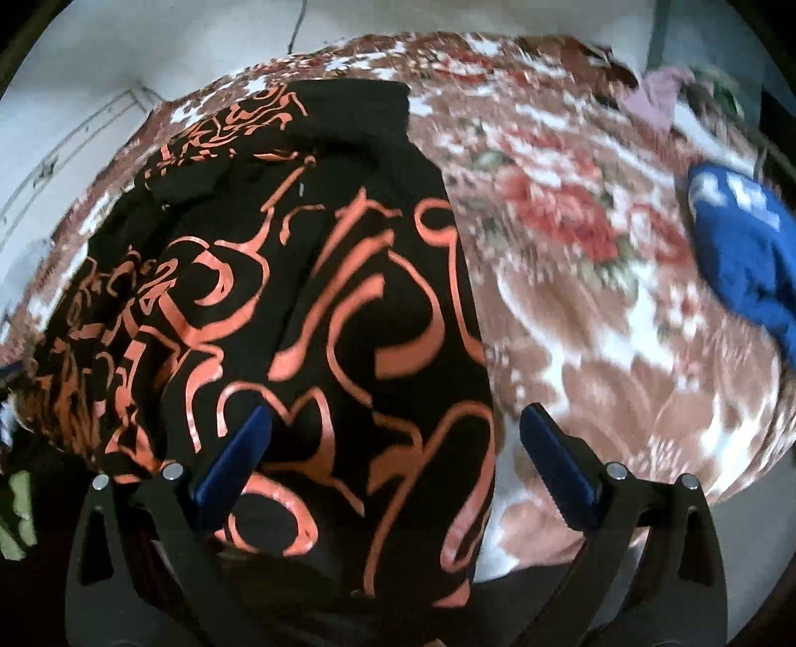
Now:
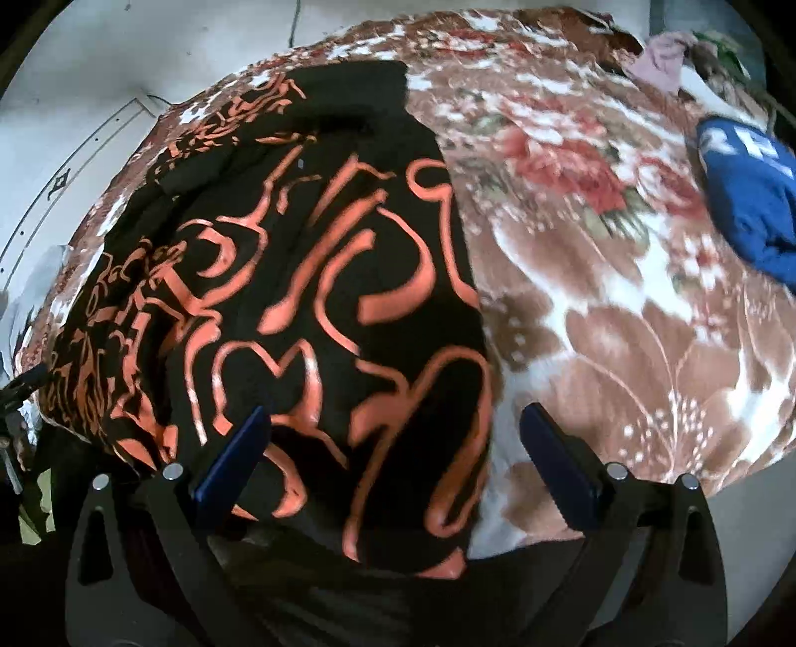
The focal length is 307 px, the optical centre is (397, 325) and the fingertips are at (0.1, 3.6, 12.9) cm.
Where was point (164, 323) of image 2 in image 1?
[159, 353]
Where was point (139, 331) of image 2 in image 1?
[133, 362]
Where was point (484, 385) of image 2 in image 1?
[490, 439]
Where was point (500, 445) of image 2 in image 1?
[501, 489]
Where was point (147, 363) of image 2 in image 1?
[141, 396]
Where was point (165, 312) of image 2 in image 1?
[160, 342]
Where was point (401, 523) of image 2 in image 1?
[416, 563]
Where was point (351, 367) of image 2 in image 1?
[366, 420]
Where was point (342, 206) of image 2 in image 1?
[350, 245]
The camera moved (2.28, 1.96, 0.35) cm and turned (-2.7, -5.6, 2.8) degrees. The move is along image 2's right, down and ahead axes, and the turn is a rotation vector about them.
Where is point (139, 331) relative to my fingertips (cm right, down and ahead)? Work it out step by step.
Same point in image 1: (133, 362)
Lens distortion: too large to triangulate
Depth by eye ≈ 15.7 cm
Right of the camera ≈ -18.0 cm
Down from the camera ≈ 0.4 cm
From the fingertips = (right, down, depth) - fingertips = (-18.0, 0.4, 15.7) - (0.1, 3.6, 12.9) = (-18.1, -3.2, 2.8) cm
Would the fingertips close on that exact spot? no
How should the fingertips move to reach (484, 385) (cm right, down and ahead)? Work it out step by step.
Same point in image 1: (490, 439)
Lens distortion: too large to triangulate
Depth by eye ≈ 13.5 cm
Right of the camera ≈ 4.0 cm
Down from the camera ≈ 2.8 cm
From the fingertips = (right, down, depth) - fingertips = (4.0, 2.8, 13.5) - (0.1, 3.6, 12.9) = (3.9, -0.8, 0.6) cm
Would the fingertips close on that exact spot? maybe
